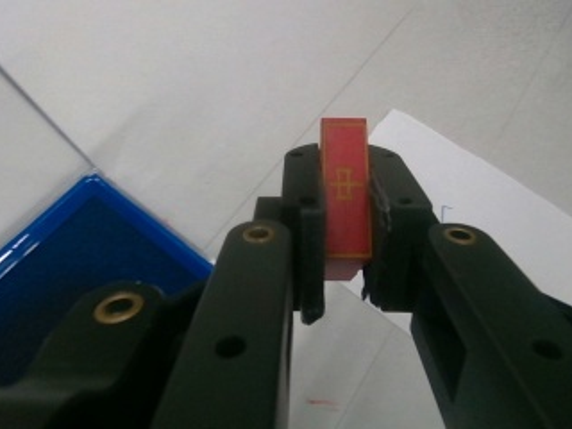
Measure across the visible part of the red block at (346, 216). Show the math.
Actual size ≈ 4.4 cm
Edges: (342, 117), (349, 278)
Apparent size = √((349 − 342)² + (278 − 117)²) = 161 px
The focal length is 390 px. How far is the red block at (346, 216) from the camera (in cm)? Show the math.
Distance = focal length × actual size ÷ apparent size = 390 × 4.4 ÷ 161 = 10.7 cm
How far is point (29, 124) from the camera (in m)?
0.201
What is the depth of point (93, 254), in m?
0.162
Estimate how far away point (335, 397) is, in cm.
16.1
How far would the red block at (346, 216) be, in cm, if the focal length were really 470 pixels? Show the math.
Distance = focal length × actual size ÷ apparent size = 470 × 4.4 ÷ 161 = 12.8 cm
